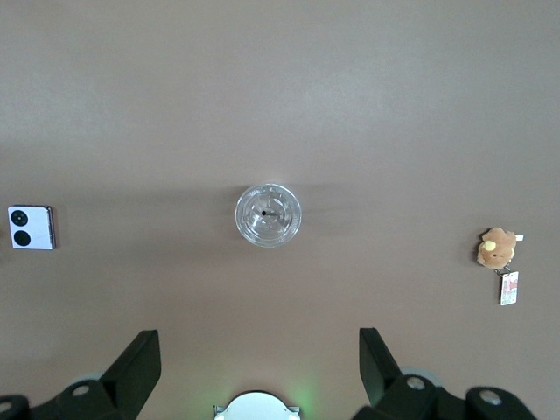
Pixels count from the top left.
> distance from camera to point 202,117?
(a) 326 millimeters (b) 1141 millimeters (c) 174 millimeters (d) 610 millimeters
(d)
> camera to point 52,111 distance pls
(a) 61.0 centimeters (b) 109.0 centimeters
(a)
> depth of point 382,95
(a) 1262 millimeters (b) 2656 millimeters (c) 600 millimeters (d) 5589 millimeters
(c)
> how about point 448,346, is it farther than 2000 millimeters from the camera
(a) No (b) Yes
(a)
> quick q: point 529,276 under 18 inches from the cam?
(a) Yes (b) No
(b)
